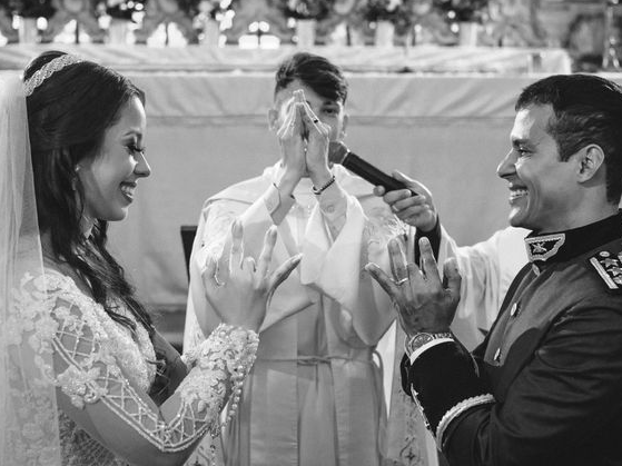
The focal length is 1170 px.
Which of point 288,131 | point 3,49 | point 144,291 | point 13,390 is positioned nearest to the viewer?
point 13,390

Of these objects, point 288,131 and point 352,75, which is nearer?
point 288,131

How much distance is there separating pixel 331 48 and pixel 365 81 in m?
1.53

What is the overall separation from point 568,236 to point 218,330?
0.82 metres

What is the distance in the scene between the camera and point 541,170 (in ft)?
8.51

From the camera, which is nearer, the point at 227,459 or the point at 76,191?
the point at 76,191

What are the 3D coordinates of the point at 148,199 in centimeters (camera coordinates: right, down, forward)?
(-80, -17, 582)

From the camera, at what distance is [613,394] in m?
2.37

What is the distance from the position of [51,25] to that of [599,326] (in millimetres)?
5920

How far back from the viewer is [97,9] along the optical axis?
305 inches

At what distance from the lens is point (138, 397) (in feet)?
8.31

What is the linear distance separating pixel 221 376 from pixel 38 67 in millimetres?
835

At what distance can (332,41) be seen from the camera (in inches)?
313

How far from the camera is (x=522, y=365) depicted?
2.52 metres

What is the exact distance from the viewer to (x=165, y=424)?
2541 millimetres

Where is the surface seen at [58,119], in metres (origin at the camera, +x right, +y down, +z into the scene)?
(-0.57, -0.26, 2.66)

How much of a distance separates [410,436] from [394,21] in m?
4.28

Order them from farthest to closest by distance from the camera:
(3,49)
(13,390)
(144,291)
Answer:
(3,49)
(144,291)
(13,390)

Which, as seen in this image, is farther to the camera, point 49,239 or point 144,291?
point 144,291

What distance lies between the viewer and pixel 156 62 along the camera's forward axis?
281 inches

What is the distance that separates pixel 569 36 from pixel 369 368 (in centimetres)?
492

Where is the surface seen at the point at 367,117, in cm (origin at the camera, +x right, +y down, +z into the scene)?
(29, -59, 597)

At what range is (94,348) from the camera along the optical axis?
98.8 inches
